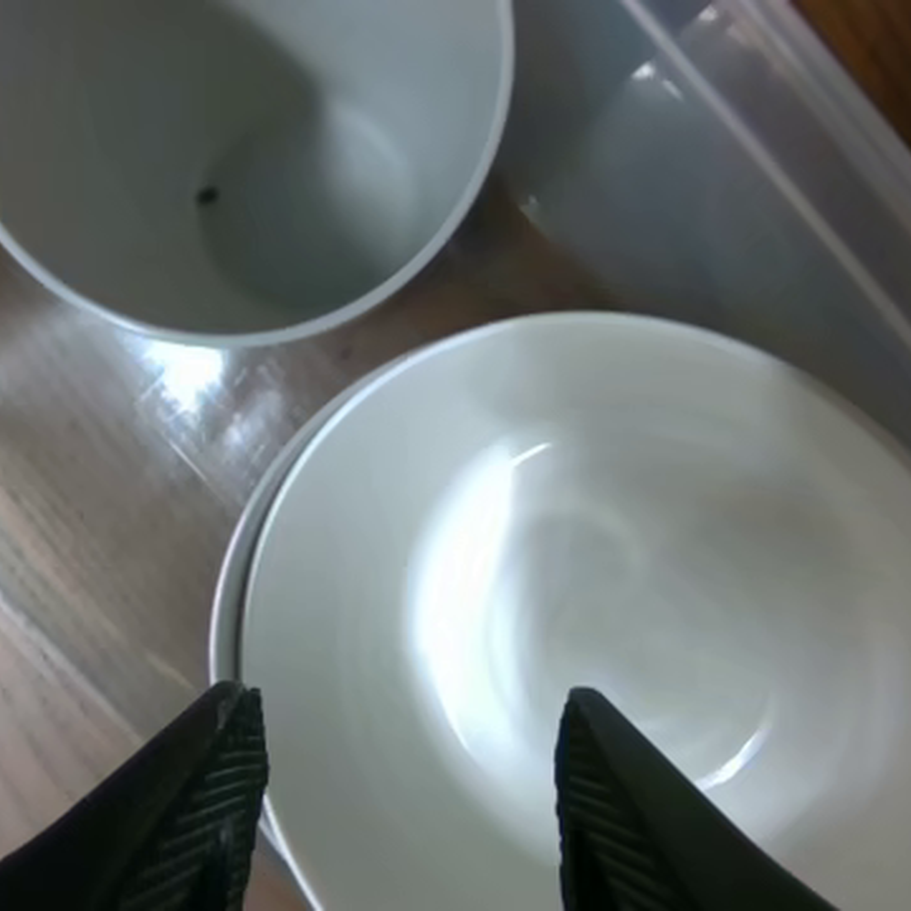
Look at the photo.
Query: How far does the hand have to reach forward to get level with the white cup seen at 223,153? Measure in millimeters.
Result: approx. 131 mm
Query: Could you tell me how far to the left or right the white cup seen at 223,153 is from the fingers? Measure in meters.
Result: left 0.042 m
